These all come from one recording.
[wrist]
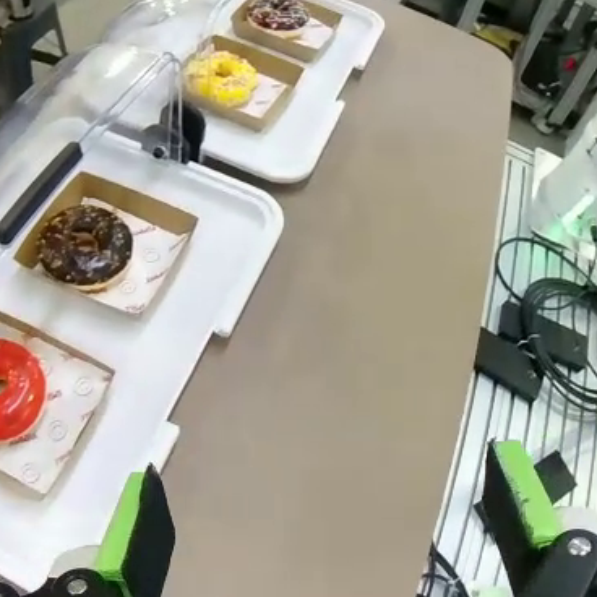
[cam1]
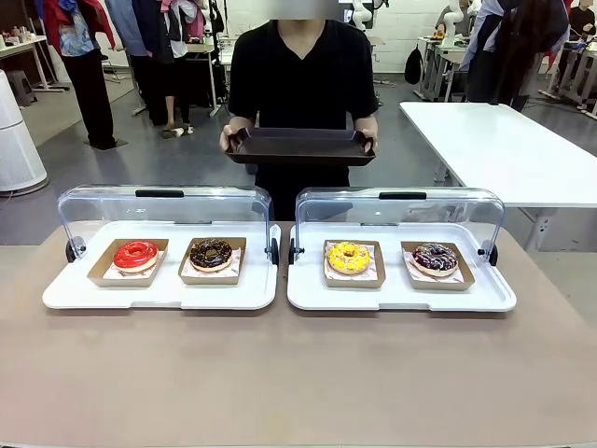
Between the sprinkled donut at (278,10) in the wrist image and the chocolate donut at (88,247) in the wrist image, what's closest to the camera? the chocolate donut
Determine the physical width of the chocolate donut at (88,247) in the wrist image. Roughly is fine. 95 mm
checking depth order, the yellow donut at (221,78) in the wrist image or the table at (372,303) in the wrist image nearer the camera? the table
